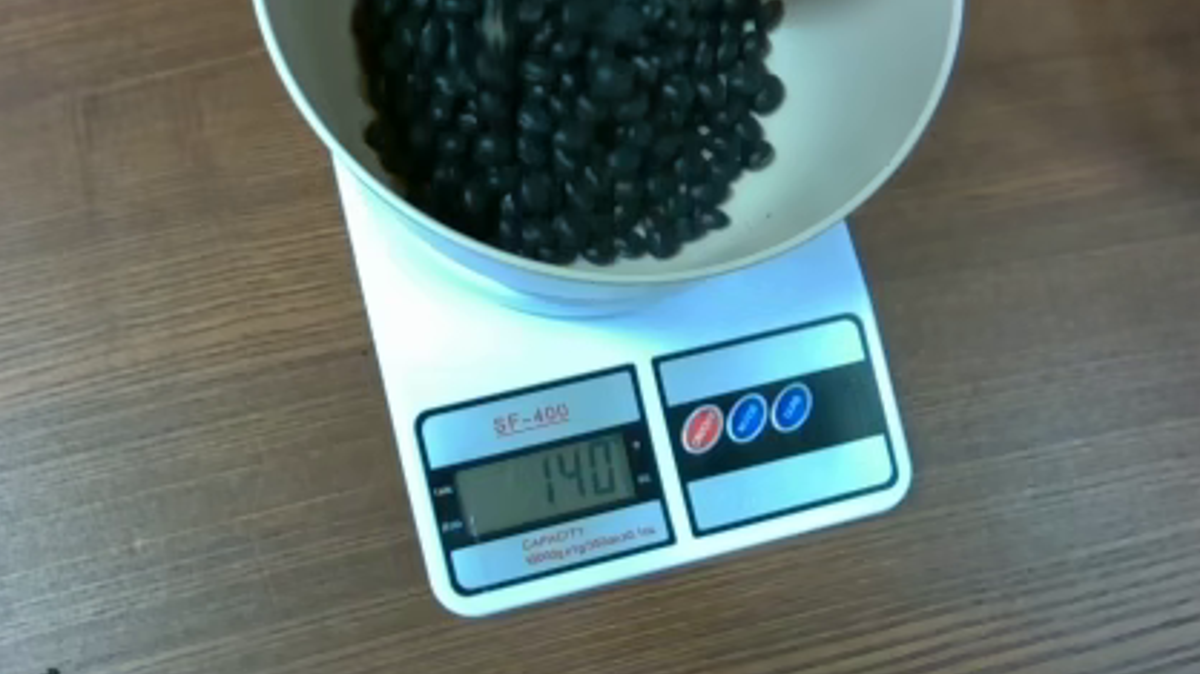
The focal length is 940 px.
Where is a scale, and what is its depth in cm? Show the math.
Pixel: (641, 440)
Edge pixels: (388, 398), (863, 284)
Size in the image = sqrt((863 - 388)^2 + (398 - 284)^2) = 488 px
True size: about 15.0 cm
Distance = focal length * true size / size in the image = 940 * 15.0 / 488 = 28.9 cm
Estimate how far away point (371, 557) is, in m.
0.287
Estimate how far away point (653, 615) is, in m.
0.291
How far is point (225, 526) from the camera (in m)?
0.286
